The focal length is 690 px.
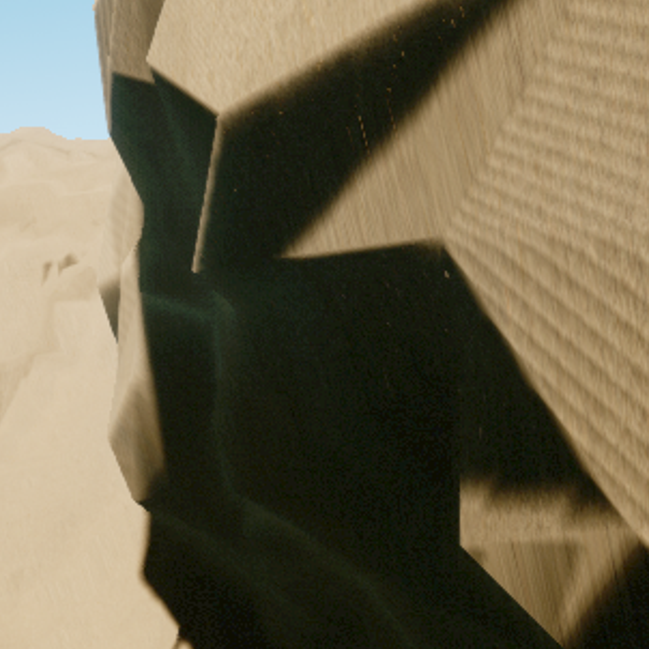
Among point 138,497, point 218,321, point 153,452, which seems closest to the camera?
point 218,321

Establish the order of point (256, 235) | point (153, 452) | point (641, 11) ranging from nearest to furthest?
1. point (641, 11)
2. point (256, 235)
3. point (153, 452)

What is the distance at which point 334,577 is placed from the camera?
18.3 ft

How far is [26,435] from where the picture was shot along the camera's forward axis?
10.0 m

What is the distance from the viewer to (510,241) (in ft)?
4.88

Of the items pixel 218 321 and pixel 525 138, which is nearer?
pixel 525 138

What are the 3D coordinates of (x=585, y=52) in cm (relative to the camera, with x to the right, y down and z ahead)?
(49, -50, 129)

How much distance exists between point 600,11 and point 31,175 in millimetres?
12852

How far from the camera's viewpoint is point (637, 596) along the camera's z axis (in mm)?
1287

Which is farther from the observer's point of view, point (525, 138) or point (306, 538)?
point (306, 538)

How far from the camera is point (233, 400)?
3.24m

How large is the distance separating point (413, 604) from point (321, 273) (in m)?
1.67

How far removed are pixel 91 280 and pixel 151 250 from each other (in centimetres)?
737

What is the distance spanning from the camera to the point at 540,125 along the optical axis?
4.58 feet

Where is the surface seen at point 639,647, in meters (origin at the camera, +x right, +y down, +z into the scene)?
(0.66, 0.68, 1.31)

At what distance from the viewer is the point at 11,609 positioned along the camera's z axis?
8659mm

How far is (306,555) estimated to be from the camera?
5.19m

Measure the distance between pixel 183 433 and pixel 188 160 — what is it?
3.70 metres

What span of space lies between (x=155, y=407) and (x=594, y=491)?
5.10 m

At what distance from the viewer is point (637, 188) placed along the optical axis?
1194 mm

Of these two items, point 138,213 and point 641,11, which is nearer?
point 641,11

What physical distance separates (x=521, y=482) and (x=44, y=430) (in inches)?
381

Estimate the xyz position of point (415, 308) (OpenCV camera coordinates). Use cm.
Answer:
(27, -4, 194)
